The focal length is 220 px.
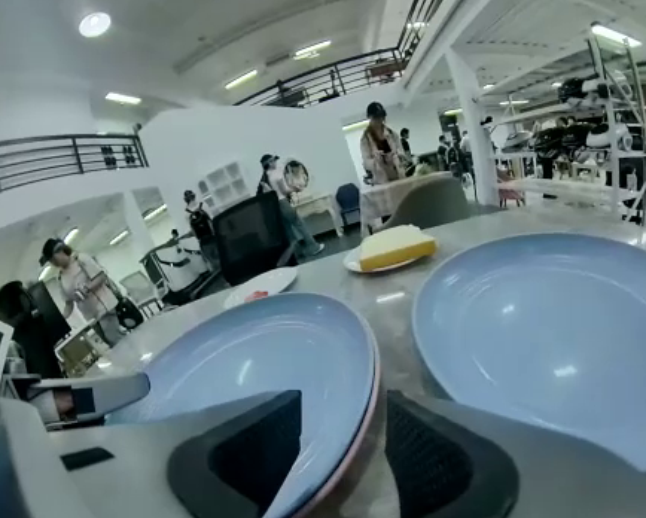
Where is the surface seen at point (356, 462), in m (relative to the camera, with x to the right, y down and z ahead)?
(0.018, 0.122, 0.103)

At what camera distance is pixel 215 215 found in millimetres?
4010

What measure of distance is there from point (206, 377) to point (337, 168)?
4.052 meters

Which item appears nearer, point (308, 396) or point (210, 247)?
point (308, 396)

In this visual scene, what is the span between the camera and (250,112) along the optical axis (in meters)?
3.544

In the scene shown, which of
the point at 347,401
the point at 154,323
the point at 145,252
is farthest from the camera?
the point at 145,252

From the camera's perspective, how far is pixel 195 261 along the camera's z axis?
3782 mm

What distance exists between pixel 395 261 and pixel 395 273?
0.055 feet

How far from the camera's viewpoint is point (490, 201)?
8.982 feet

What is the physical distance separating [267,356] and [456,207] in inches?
36.12

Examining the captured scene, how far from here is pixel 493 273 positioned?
20.2 cm

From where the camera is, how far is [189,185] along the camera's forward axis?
12.771 ft

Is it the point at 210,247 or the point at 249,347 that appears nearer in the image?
the point at 249,347

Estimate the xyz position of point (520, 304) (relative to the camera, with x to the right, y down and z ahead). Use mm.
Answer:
(176, 37, 156)

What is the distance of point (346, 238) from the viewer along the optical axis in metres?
3.614

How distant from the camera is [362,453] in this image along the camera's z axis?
107 millimetres

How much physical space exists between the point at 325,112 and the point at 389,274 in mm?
4186

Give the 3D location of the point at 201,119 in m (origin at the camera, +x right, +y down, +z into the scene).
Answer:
(-2.202, -2.535, 3.565)

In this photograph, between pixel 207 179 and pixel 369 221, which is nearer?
pixel 369 221

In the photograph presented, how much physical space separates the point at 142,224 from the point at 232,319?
478.9cm

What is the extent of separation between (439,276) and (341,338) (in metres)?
0.123

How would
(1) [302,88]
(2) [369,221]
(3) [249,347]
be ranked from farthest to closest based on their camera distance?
(1) [302,88], (2) [369,221], (3) [249,347]

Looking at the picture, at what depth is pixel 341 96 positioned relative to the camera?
466.7 centimetres
